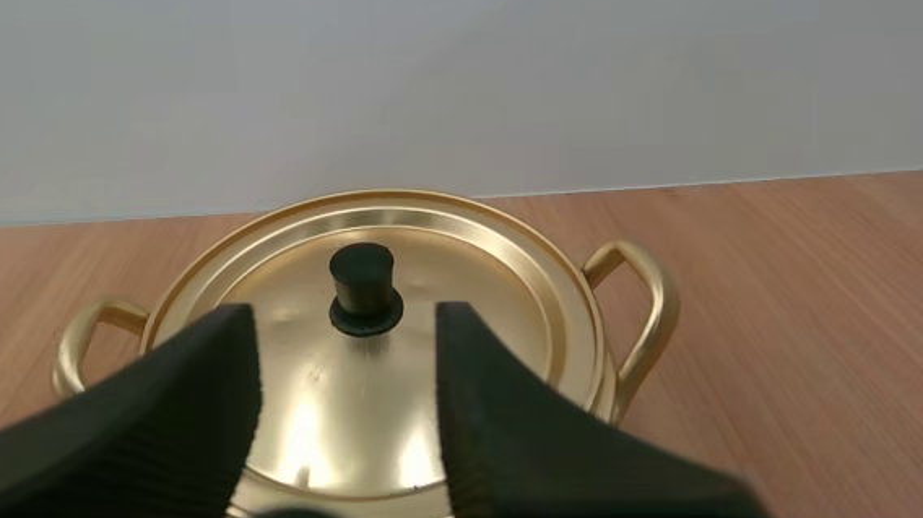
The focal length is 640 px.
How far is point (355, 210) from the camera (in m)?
0.289
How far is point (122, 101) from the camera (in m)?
0.400
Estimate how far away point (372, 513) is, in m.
0.166
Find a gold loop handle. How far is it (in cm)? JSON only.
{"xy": [618, 252], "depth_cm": 24.0}
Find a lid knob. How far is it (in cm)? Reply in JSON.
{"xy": [368, 307], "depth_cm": 21.5}
